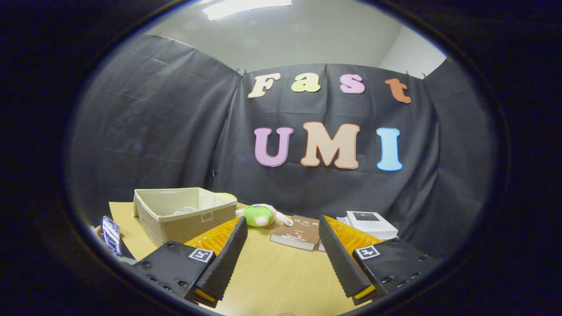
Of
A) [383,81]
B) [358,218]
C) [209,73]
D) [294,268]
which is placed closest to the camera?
[294,268]

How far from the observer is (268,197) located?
1.00 m

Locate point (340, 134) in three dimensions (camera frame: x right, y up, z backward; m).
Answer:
(0.371, 0.217, -0.882)

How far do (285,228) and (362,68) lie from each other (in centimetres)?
146.4

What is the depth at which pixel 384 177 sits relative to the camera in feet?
2.41

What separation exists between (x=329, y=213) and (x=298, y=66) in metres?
1.49

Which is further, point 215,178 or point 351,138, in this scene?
point 215,178

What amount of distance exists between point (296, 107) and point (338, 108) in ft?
1.07

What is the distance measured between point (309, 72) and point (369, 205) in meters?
1.32

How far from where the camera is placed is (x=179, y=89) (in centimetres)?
76.6

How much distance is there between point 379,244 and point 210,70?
166.1 cm

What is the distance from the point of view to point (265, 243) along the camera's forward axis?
424 millimetres

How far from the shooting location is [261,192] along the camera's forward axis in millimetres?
1021

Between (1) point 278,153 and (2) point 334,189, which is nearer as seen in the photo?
(2) point 334,189

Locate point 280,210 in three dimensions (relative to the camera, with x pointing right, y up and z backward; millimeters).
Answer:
(-29, -369, -952)

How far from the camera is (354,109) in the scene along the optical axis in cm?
86.6

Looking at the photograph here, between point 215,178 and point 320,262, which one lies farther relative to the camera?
point 215,178

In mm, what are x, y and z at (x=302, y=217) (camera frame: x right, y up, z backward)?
(85, -298, -647)

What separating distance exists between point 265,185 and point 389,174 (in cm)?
84.7

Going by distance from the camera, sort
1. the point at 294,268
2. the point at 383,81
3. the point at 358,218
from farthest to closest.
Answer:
the point at 383,81, the point at 358,218, the point at 294,268

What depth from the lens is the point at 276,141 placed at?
3.430ft

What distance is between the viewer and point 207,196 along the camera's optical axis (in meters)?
0.45

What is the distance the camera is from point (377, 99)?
80.1 cm
